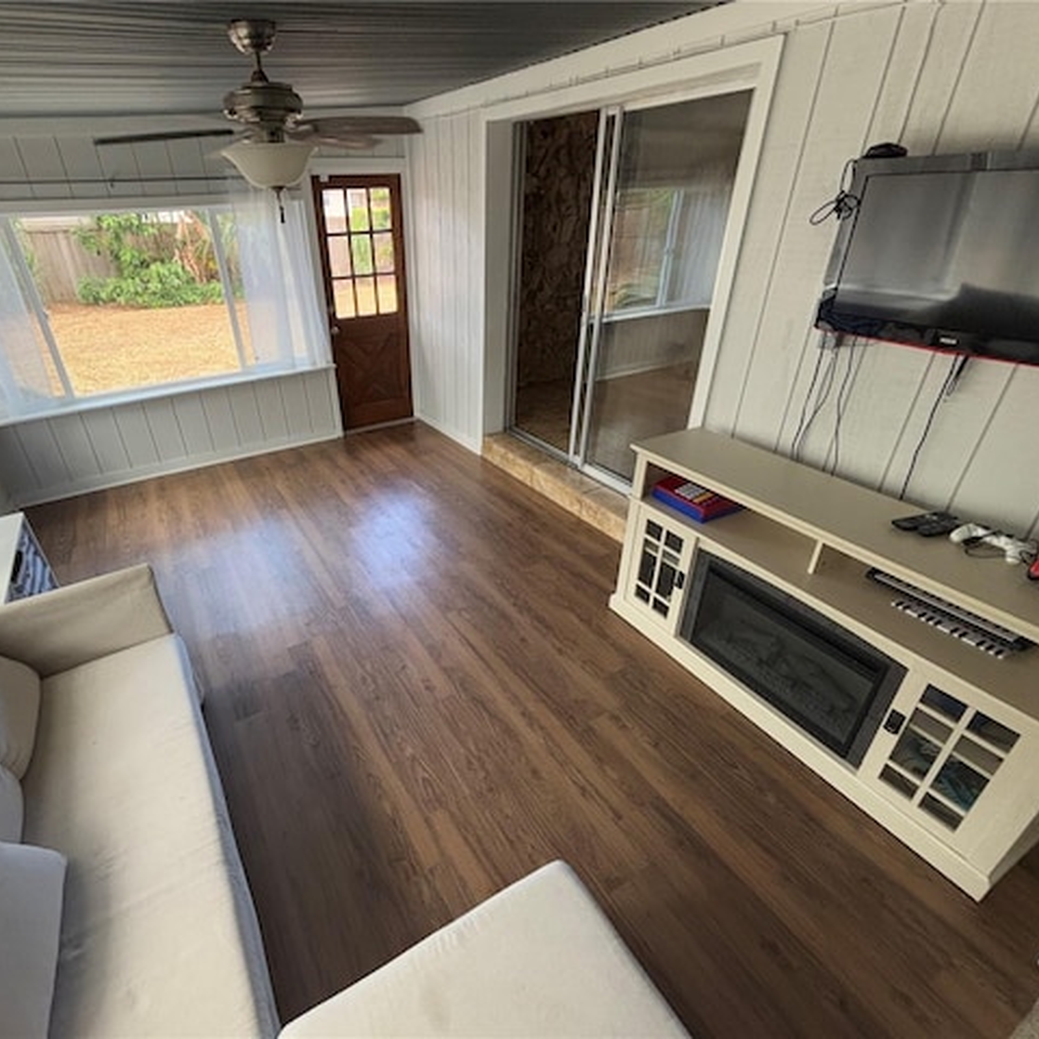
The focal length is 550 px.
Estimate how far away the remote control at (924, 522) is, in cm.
169.4
